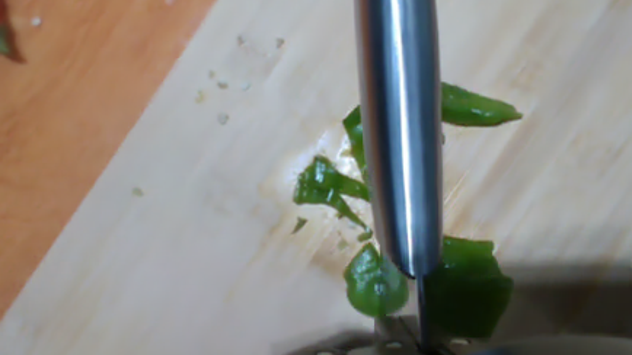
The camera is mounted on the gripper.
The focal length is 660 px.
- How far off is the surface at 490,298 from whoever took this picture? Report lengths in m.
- 0.248 m, roughly.
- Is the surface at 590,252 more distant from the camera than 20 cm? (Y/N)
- Y
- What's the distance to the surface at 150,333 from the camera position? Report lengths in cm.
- It's about 27.3 cm away.
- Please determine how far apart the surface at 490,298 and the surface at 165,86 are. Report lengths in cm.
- Looks like 15.6 cm.
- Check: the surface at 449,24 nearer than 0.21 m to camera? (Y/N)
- N
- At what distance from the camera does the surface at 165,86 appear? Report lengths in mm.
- About 275 mm from the camera.
